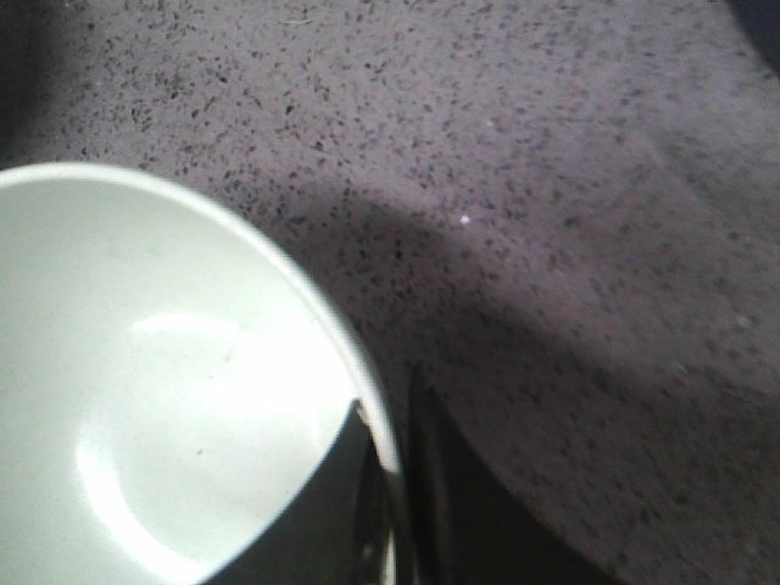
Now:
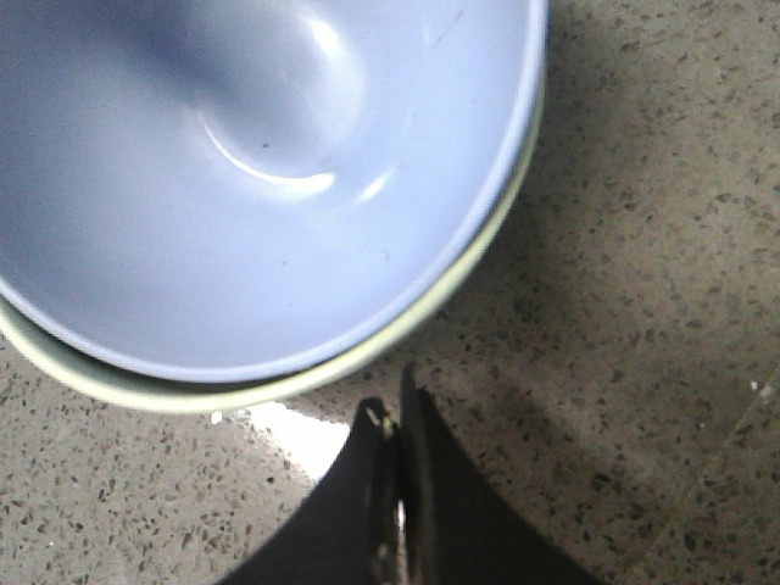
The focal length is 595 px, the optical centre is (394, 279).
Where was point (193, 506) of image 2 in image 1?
out of view
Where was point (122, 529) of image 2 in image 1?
out of view
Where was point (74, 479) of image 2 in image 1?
out of view
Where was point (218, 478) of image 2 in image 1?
out of view
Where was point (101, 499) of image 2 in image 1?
out of view
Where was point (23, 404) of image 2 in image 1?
out of view
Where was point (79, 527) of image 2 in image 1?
out of view
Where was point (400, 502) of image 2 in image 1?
on the gripper
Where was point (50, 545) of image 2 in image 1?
out of view
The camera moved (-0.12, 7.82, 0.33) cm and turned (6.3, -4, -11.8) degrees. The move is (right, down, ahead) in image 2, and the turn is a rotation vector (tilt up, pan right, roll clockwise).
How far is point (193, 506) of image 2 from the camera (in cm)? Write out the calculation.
In image 1: out of view, so can't triangulate
Estimated depth ≈ 15.6 cm
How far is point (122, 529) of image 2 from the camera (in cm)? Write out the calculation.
In image 1: out of view, so can't triangulate
Estimated depth ≈ 15.9 cm
